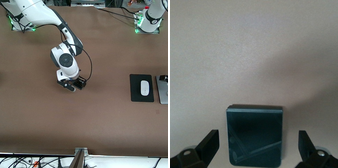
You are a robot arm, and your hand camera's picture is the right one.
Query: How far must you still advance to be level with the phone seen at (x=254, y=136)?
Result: To be level with the phone seen at (x=254, y=136), the gripper must still advance 1.6 cm.
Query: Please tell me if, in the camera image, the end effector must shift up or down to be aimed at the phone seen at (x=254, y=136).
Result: In the gripper's camera frame, the direction toward the phone seen at (x=254, y=136) is down.
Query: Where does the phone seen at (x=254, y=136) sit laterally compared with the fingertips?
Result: To line the gripper up with the phone seen at (x=254, y=136), it needs to move 0.8 cm to the left.
